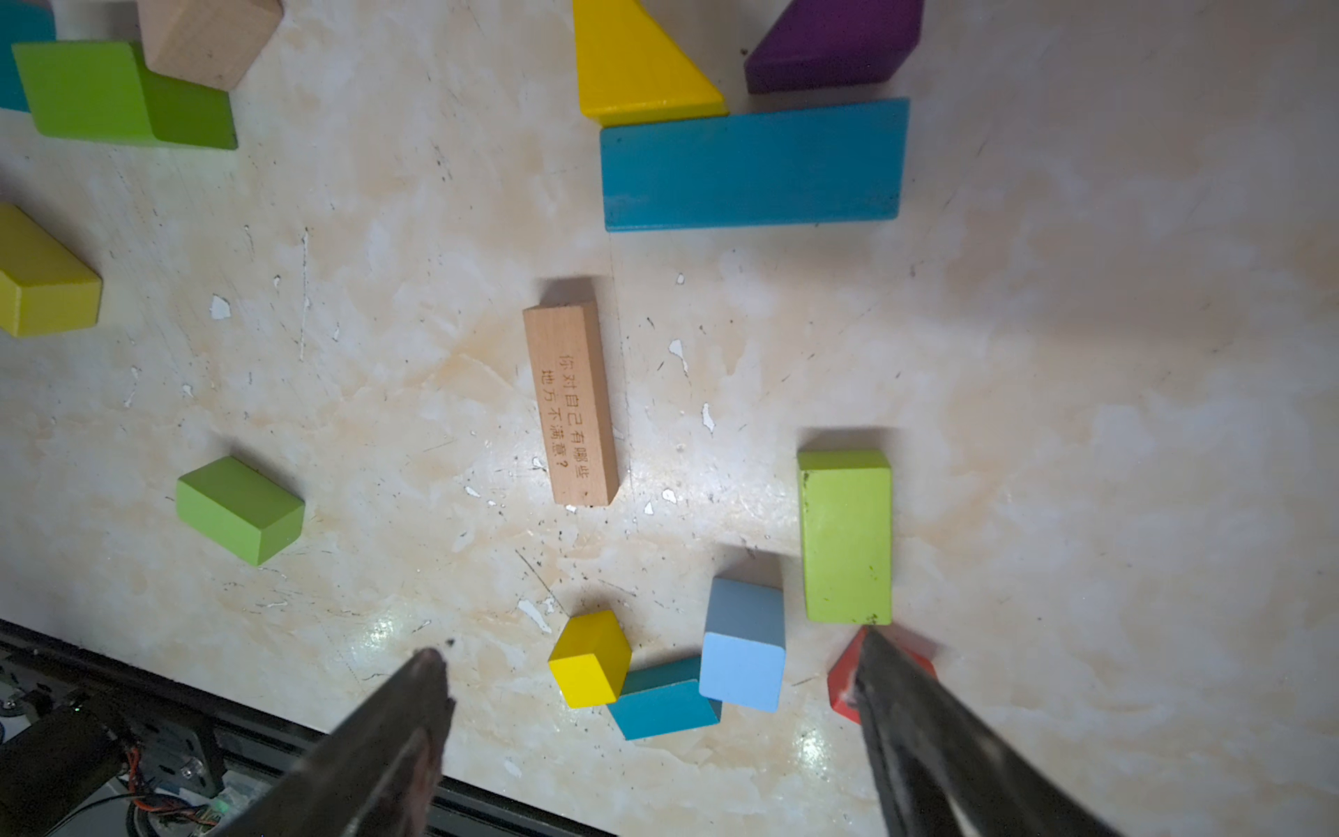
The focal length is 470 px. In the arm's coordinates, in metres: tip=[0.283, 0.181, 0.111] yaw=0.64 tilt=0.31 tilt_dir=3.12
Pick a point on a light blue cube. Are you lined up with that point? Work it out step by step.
Light blue cube: at (746, 612)
Where the gripper would land: (720, 471)
Gap right in the picture ≈ 0.014 m
Gap up in the picture ≈ -0.049 m
Picture right, in the arm's axes = (cos(yaw), sin(yaw)) = (cos(0.64), sin(0.64)) = (0.802, 0.597)
Picture up, in the arm's axes = (-sin(yaw), cos(yaw)) = (-0.597, 0.802)
Move = gap right * picture right + gap up * picture up = 0.014 * (0.802, 0.597) + (-0.049) * (-0.597, 0.802) = (0.040, -0.031) m
Goal = tip + move = (0.283, 0.181) + (0.040, -0.031) = (0.323, 0.150) m
Length of the move = sqrt(0.040^2 + (-0.031)^2) = 0.051 m
Lined up (within 0.02 m)? 0.051 >= 0.02, so no
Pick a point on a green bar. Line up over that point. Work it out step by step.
Green bar: at (844, 478)
Where the gripper would land: (720, 471)
Gap right in the picture ≈ 0.045 m
Gap up in the picture ≈ 0.008 m
Picture right, in the arm's axes = (cos(yaw), sin(yaw)) = (cos(0.64), sin(0.64)) = (0.802, 0.597)
Picture up, in the arm's axes = (-sin(yaw), cos(yaw)) = (-0.597, 0.802)
Move = gap right * picture right + gap up * picture up = 0.045 * (0.802, 0.597) + 0.008 * (-0.597, 0.802) = (0.031, 0.033) m
Goal = tip + move = (0.283, 0.181) + (0.031, 0.033) = (0.314, 0.214) m
Length of the move = sqrt(0.031^2 + 0.033^2) = 0.045 m
Lined up to begin with (within 0.02 m)? 0.045 >= 0.02, so no
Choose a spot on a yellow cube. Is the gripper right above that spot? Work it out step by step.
Yellow cube: at (593, 652)
Where the gripper would land: (720, 471)
Gap right in the picture ≈ -0.048 m
Gap up in the picture ≈ -0.075 m
Picture right, in the arm's axes = (cos(yaw), sin(yaw)) = (cos(0.64), sin(0.64)) = (0.802, 0.597)
Picture up, in the arm's axes = (-sin(yaw), cos(yaw)) = (-0.597, 0.802)
Move = gap right * picture right + gap up * picture up = -0.048 * (0.802, 0.597) + (-0.075) * (-0.597, 0.802) = (0.006, -0.089) m
Goal = tip + move = (0.283, 0.181) + (0.006, -0.089) = (0.289, 0.092) m
Length of the move = sqrt(0.006^2 + (-0.089)^2) = 0.089 m
Lined up (within 0.02 m)? 0.089 >= 0.02, so no
